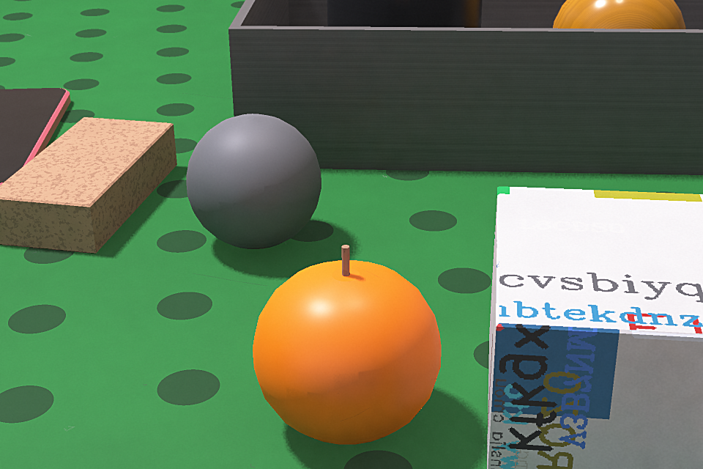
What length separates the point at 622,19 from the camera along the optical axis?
0.594 m

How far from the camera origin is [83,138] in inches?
21.55

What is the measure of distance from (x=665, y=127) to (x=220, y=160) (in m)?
0.234

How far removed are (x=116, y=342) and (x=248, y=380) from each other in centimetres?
6.0

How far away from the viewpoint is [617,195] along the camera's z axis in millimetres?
385

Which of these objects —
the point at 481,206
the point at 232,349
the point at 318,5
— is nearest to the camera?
the point at 232,349

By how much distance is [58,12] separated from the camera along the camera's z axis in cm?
85.5

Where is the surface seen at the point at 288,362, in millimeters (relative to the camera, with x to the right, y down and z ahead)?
(-19, 40, 335)

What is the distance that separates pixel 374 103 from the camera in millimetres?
553

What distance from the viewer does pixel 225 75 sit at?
2.331ft

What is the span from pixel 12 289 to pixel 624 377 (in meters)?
0.268

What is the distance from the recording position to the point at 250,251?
0.488 metres

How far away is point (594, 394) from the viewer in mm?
314

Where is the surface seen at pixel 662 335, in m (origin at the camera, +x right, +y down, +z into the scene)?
(0.087, 0.028, 0.303)

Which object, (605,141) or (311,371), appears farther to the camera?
(605,141)

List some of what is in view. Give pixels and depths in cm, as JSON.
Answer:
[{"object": "box", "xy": [86, 184], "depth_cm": 49.6}]

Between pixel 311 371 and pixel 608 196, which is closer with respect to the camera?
pixel 311 371
